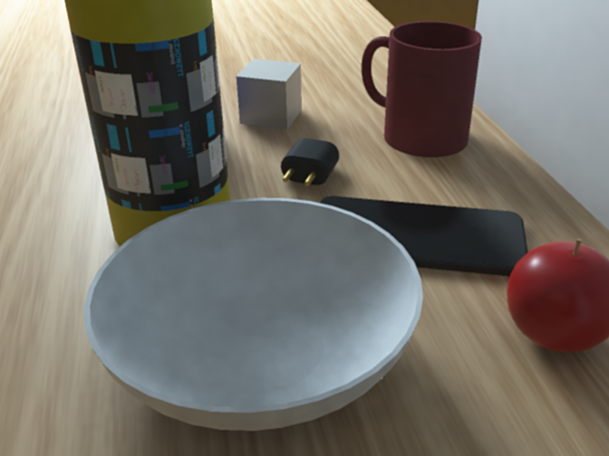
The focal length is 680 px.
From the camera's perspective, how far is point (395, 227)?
1.625ft

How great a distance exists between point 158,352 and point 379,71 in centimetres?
49.5

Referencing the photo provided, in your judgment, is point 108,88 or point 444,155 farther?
point 444,155

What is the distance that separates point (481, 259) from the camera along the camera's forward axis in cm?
46.1

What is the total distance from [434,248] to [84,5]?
0.271 m

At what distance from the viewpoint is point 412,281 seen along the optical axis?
0.379 meters

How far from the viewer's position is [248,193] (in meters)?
0.556

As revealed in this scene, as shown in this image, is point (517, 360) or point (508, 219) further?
point (508, 219)

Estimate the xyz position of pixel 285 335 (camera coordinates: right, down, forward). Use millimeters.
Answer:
(-11, 65, 408)

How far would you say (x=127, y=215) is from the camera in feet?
1.535

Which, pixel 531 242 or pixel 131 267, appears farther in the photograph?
pixel 531 242

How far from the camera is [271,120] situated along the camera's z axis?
654 millimetres

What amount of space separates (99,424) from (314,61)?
557mm

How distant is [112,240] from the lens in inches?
19.78

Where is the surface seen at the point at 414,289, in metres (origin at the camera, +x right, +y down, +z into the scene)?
(0.061, 0.034, 0.372)

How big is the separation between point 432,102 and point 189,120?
0.234m

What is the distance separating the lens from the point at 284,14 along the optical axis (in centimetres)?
97.2
